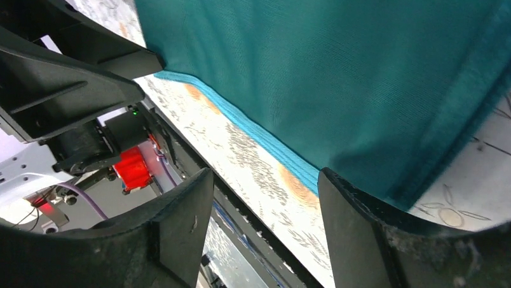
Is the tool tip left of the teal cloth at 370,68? yes
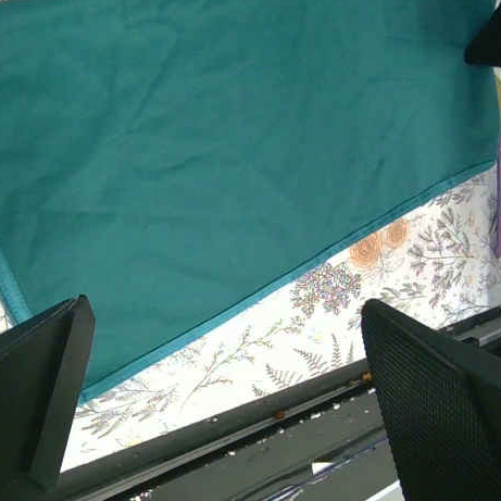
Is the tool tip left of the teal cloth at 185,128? no
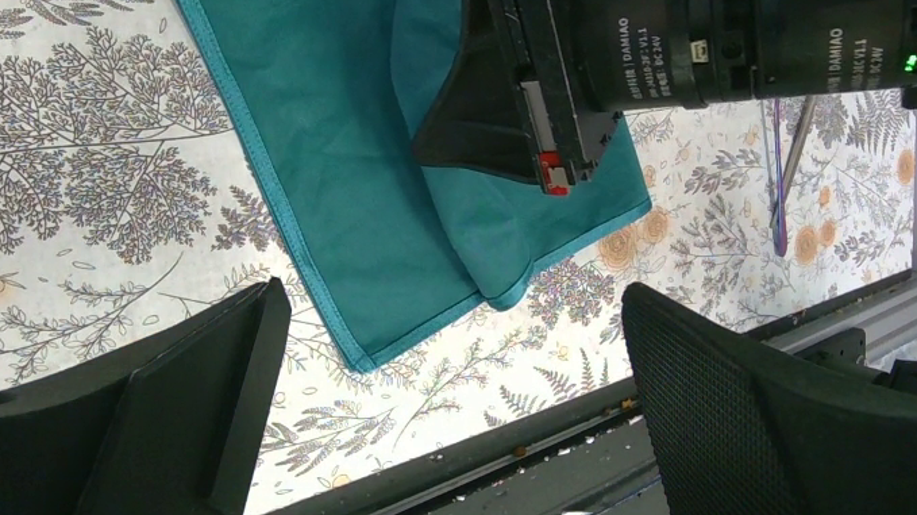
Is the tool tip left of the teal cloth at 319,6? no
